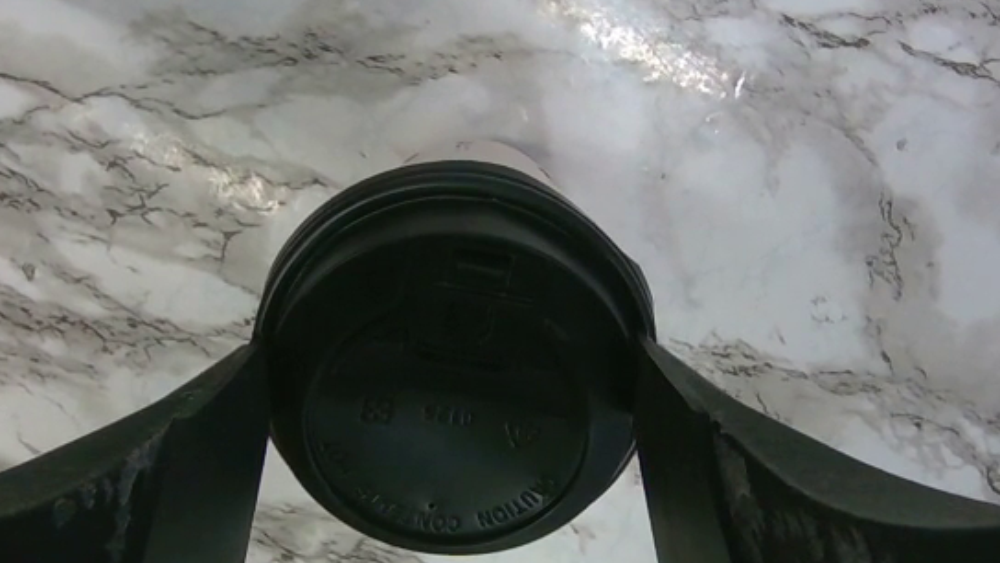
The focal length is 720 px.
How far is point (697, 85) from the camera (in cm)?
24.1
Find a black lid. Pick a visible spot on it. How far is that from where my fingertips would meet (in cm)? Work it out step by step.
Where the fingertips would meet: at (453, 359), depth ~ 14.9 cm
Black lid: at (451, 322), depth ~ 14.2 cm
Ahead = object depth - fingertip depth = 14.2 - 14.9 = -0.7 cm
Right of the fingertips ~ 0.0 cm
Down from the fingertips ~ -0.8 cm
Distance = sqrt(ahead**2 + right**2 + down**2) = sqrt((-0.7)**2 + 0.0**2 + (-0.8)**2) = 1.1 cm
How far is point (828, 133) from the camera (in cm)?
24.6
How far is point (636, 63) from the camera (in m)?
0.239
